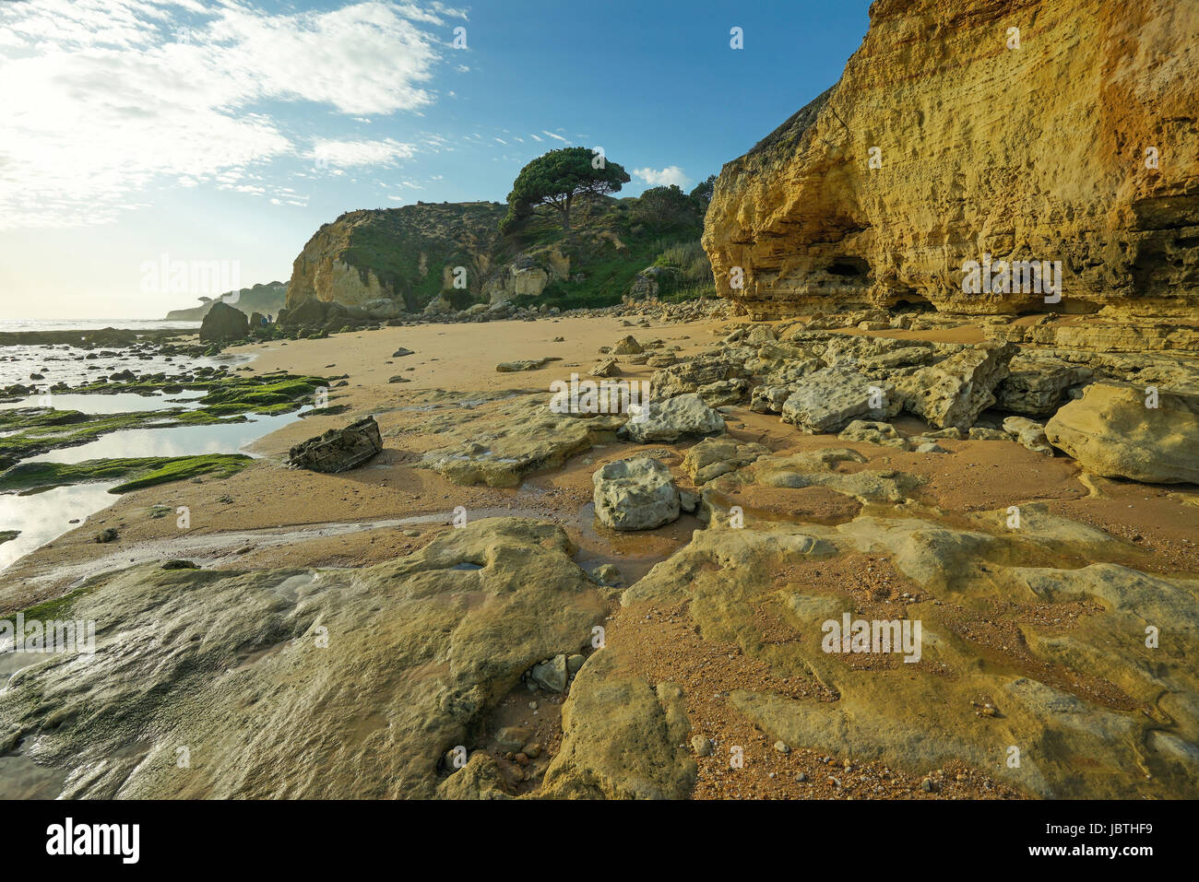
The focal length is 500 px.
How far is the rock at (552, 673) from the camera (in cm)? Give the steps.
Opposite edges: (559, 654), (559, 693)
Actual span ≈ 30.0 cm
Span in pixels = 693 − 654 = 39 px
Distance from the camera = focal length × actual span ÷ span in pixels = 500 × 30.0 ÷ 39 = 384.6 cm
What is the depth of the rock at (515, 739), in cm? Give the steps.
Opposite edges: (495, 736), (532, 736)
Actual span ≈ 25.5 cm
Span in pixels = 532 − 495 = 37 px
Distance from the camera = focal length × actual span ÷ span in pixels = 500 × 25.5 ÷ 37 = 344.6 cm
